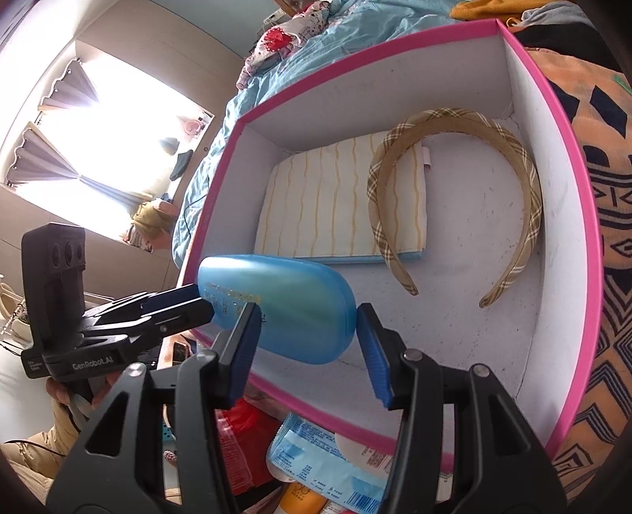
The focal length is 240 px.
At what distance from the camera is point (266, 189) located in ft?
0.958

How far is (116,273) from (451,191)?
2283 mm

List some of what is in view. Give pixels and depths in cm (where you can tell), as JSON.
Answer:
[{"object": "folded striped cloth", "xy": [340, 206], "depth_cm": 22.8}, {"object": "pink-rimmed box", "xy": [569, 166]}, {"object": "blue oval glasses case", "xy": [281, 308]}, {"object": "plaid headband", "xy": [531, 191]}]

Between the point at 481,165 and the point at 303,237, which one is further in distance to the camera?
the point at 303,237

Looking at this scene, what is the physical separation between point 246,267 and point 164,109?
8.399 feet

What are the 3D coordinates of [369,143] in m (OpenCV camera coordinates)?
(0.063, -0.105, 0.223)

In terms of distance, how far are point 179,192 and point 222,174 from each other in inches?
80.81

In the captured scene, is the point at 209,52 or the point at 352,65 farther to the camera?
the point at 209,52

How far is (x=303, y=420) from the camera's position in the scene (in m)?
0.185

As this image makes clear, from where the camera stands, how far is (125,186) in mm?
1787

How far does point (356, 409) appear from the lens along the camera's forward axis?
10.1cm

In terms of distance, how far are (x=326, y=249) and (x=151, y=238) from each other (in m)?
2.084

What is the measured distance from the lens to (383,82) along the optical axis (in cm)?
16.5

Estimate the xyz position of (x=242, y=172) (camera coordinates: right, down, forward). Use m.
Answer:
(-0.076, -0.090, 0.272)

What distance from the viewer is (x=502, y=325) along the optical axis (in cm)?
12.1

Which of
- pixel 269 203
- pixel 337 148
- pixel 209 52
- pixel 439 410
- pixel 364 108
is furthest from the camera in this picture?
pixel 209 52

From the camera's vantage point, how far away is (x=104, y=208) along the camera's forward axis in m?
1.631

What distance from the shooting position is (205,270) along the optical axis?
0.572ft
